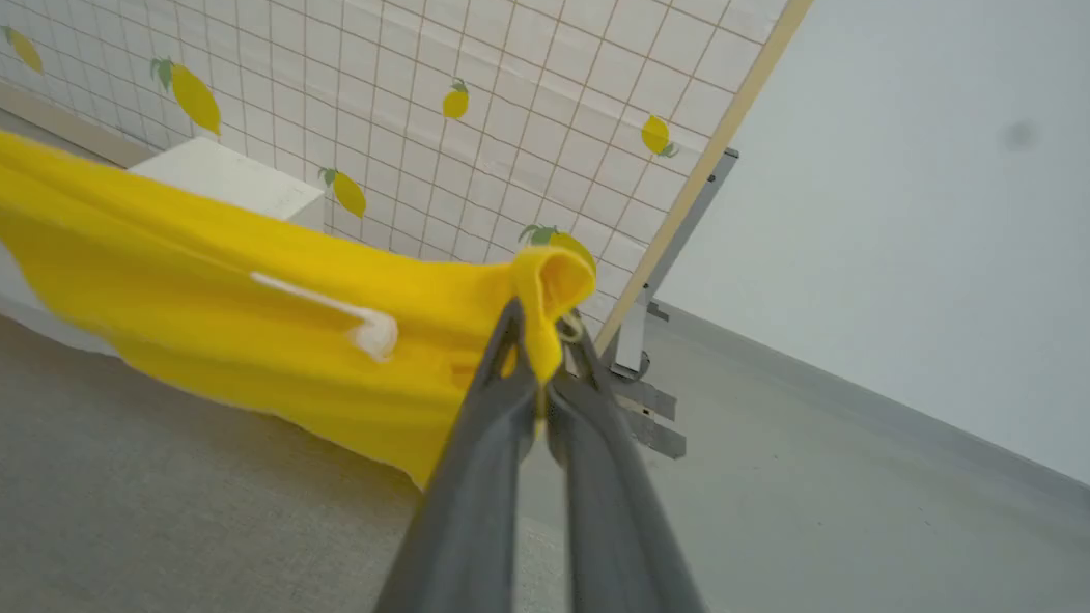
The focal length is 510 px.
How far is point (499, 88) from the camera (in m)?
0.578
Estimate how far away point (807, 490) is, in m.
0.741
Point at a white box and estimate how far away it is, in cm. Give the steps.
Position in the image: (227, 184)
Opposite edges: (163, 152), (318, 200)
Span in the image = sqrt((318 - 163)**2 + (200 - 152)**2) = 162 px
Actual span ~ 22.7 cm
Distance from the camera = focal length * actual span / span in the image = 510 * 22.7 / 162 = 71.5 cm
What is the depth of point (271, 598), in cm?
20.7
